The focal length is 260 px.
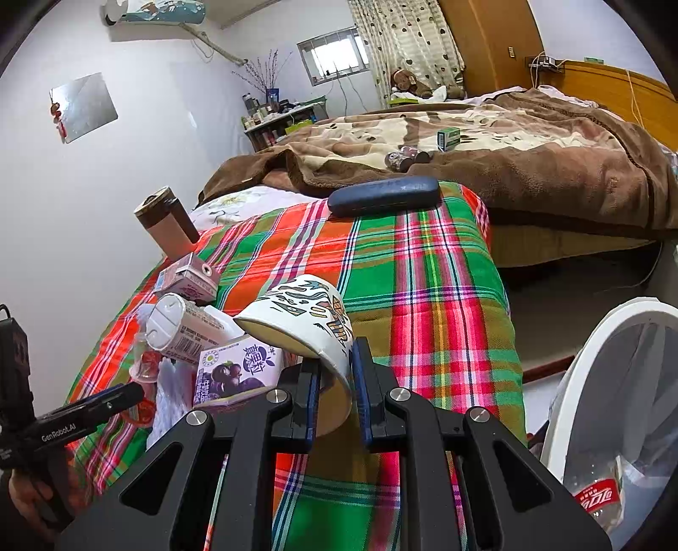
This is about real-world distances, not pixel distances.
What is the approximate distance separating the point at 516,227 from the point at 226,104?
7.910ft

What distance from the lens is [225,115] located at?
1817 mm

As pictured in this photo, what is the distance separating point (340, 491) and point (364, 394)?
3.19 inches

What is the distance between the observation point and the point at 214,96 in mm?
1653

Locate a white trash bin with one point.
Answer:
(619,382)

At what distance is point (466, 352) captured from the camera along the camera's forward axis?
14.4 cm

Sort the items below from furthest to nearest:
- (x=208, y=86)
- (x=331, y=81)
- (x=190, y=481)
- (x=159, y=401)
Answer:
1. (x=331, y=81)
2. (x=208, y=86)
3. (x=159, y=401)
4. (x=190, y=481)

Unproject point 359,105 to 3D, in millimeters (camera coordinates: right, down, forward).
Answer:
(273, -1741, 2157)

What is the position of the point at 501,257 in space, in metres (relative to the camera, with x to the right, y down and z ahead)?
(0.392, -0.053, 0.511)

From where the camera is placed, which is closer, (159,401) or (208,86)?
(159,401)

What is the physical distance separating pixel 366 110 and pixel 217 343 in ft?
8.800

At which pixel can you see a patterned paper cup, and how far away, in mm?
(305, 318), 104 mm

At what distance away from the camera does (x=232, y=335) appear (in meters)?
0.198

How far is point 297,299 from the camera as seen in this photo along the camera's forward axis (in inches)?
4.56

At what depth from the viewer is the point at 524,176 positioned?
40.0 centimetres

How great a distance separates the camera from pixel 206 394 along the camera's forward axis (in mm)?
139

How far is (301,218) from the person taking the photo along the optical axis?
14.78 inches

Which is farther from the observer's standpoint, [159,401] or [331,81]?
[331,81]

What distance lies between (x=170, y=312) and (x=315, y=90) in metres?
2.739
